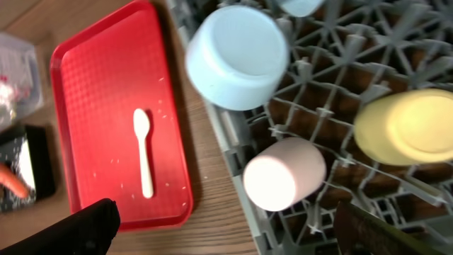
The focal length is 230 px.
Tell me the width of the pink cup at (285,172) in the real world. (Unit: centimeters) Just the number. 6.0
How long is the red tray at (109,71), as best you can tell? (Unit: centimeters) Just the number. 40.5
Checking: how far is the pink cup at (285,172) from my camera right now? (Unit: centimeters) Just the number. 21.6
